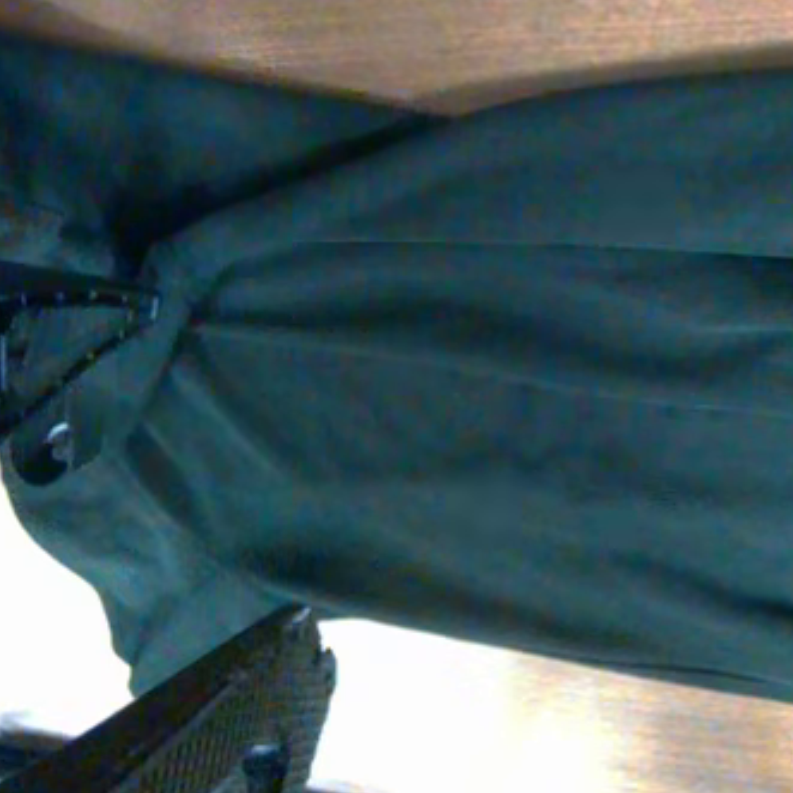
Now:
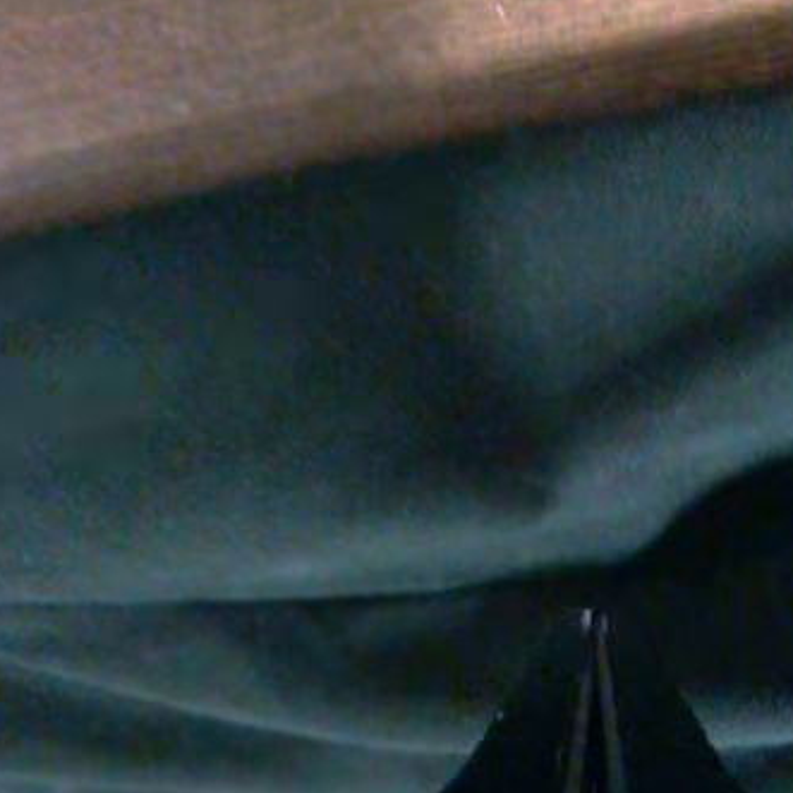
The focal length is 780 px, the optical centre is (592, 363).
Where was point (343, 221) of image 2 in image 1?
out of view
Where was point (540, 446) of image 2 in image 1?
out of view
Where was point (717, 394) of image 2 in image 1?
out of view
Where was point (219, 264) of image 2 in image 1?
[792, 94]
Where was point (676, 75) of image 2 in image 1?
out of view
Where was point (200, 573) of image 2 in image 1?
[740, 232]
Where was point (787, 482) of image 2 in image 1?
out of view
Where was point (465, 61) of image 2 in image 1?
out of view
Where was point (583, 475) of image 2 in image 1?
out of view
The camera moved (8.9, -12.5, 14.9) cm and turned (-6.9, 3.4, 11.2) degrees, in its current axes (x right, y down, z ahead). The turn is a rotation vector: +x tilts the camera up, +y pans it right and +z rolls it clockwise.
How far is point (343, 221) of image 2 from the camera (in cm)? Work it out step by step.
In image 1: out of view, so can't triangulate
Estimated depth ≈ 11.3 cm
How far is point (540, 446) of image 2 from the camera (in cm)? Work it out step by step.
In image 1: out of view, so can't triangulate
Estimated depth ≈ 11.2 cm
